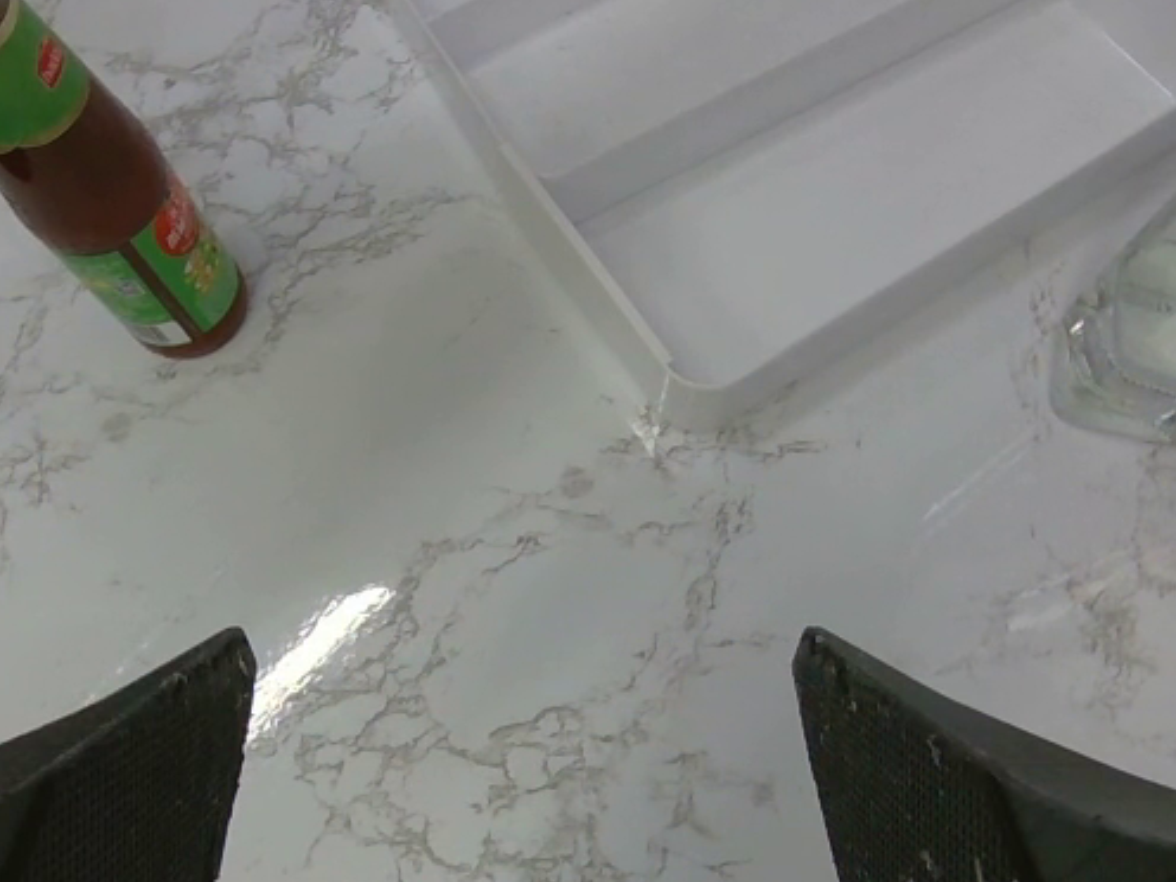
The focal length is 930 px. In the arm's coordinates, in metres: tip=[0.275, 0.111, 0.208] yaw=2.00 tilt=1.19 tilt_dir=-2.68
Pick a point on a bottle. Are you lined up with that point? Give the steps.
Bottle: pixel (79, 169)
Where the gripper would land, going straight down: (560, 757)
Offset right in the picture ≈ -0.145 m
Offset up in the picture ≈ 0.171 m
Picture right, in the arm's axes = (cos(yaw), sin(yaw)) = (cos(2.00), sin(2.00)) = (-0.416, 0.909)
Picture up, in the arm's axes = (-sin(yaw), cos(yaw)) = (-0.909, -0.416)
Move = offset right × picture right + offset up × picture up = -0.145 × (-0.416, 0.909) + 0.171 × (-0.909, -0.416) = (-0.095, -0.203) m
Target = tip + move = (0.275, 0.111) + (-0.095, -0.203) = (0.180, -0.092) m
Distance to move = √((-0.095)² + (-0.203)²) = 0.224 m
Lined up (within 0.02 m)? 0.224 ≥ 0.02, so no
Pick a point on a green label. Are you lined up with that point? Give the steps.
Green label: pixel (27, 74)
Where the gripper would land, going straight down: (560, 757)
Offset right in the picture ≈ -0.144 m
Offset up in the picture ≈ 0.177 m
Picture right, in the arm's axes = (cos(yaw), sin(yaw)) = (cos(2.00), sin(2.00)) = (-0.416, 0.909)
Picture up, in the arm's axes = (-sin(yaw), cos(yaw)) = (-0.909, -0.416)
Move = offset right × picture right + offset up × picture up = -0.144 × (-0.416, 0.909) + 0.177 × (-0.909, -0.416) = (-0.101, -0.205) m
Target = tip + move = (0.275, 0.111) + (-0.101, -0.205) = (0.174, -0.094) m
Distance to move = √((-0.101)² + (-0.205)²) = 0.229 m
Lined up (within 0.02 m)? 0.229 ≥ 0.02, so no
